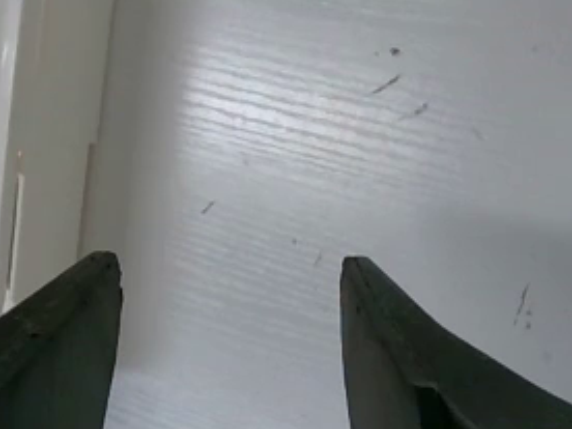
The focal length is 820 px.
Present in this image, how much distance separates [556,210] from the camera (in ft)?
0.864

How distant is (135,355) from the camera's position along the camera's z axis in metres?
0.321

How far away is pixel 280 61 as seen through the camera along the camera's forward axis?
290mm

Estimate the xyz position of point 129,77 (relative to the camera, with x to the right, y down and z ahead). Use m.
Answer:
(-0.061, -0.053, 0.311)

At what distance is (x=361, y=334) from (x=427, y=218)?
163 mm

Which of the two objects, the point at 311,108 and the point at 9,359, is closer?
the point at 9,359

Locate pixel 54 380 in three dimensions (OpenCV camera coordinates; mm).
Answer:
(-30, 21, 104)

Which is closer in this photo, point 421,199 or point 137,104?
point 421,199

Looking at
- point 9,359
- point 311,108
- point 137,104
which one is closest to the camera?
point 9,359

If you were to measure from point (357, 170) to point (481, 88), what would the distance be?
0.165 feet

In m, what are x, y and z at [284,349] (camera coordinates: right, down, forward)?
(-0.001, 0.049, 0.299)

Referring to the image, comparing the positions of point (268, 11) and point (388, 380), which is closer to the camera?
point (388, 380)

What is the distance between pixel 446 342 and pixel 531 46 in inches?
7.26

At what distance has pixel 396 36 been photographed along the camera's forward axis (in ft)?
0.904

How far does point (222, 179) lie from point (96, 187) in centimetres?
5.5

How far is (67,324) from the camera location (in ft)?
0.358

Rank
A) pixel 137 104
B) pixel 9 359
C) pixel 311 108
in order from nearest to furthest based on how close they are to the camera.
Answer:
pixel 9 359 → pixel 311 108 → pixel 137 104

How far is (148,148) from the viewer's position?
31.1cm

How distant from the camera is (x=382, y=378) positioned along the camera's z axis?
0.099 meters

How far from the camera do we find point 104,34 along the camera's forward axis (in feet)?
1.011

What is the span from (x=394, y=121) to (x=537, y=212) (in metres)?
0.055

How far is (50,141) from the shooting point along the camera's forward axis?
0.287 meters

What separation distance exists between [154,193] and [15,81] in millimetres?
74
